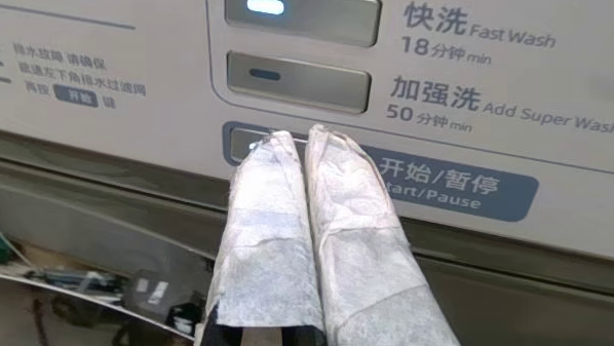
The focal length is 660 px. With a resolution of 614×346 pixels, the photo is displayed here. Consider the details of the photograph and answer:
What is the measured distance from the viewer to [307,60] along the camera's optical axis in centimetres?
12.3

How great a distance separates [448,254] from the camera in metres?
0.146

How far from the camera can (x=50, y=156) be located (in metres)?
0.156

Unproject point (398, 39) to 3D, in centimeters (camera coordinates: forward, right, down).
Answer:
(11.9, 1.6, -2.4)

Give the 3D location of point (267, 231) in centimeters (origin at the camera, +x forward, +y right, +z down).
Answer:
(9.8, -0.6, 0.9)

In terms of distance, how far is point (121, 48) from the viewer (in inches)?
5.16

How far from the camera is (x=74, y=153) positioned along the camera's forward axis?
0.154 m

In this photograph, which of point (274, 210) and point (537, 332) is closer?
point (274, 210)

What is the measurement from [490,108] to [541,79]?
10 mm

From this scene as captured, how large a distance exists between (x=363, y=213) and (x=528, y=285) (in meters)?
0.059

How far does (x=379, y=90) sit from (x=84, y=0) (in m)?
0.059

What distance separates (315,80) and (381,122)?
15mm

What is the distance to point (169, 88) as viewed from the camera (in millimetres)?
135

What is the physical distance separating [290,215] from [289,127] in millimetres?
33

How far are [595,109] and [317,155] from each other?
0.164 ft

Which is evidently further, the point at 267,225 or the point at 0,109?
the point at 0,109

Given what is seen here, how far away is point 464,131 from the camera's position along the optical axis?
0.426 ft

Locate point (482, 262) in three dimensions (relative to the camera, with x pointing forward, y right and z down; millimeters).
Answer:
(146, 37, 19)

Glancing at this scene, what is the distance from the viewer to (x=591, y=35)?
0.375 feet

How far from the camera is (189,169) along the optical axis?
0.148 m

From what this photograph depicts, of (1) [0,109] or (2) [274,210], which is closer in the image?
(2) [274,210]
